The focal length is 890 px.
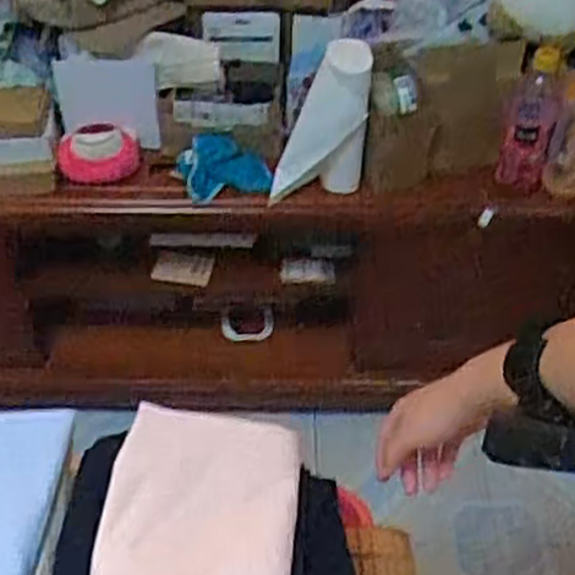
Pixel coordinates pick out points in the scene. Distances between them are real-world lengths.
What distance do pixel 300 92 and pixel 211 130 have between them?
0.145 m

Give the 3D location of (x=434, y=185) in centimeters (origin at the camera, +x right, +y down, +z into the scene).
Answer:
(20.9, -14.5, 127.9)

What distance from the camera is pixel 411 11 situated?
125.9 cm

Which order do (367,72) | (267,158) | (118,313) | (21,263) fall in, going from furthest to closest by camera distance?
1. (118,313)
2. (21,263)
3. (267,158)
4. (367,72)

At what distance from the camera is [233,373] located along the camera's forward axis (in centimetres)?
167.2

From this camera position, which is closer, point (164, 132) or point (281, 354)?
point (164, 132)

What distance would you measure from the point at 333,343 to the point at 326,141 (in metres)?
0.490

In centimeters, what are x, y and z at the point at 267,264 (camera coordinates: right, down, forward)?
(-3.4, -3.7, 147.8)

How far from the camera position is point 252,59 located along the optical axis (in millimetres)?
1302

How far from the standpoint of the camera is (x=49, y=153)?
125.1cm

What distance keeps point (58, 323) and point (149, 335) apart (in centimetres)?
17.0

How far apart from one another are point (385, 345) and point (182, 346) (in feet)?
1.289

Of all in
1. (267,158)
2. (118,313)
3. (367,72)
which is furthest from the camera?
(118,313)

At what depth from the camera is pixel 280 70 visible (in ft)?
4.202

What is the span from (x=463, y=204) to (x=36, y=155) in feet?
1.986

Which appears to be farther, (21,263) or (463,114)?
(21,263)

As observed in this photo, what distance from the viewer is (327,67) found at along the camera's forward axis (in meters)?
1.111

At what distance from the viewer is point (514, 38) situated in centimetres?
128.8

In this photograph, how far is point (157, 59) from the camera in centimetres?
126.8

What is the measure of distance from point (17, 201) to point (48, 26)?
255mm

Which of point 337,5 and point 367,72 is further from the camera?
point 337,5

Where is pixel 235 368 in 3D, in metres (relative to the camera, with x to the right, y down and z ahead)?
(-0.098, 0.154, 1.676)

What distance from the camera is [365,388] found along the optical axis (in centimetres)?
162.6
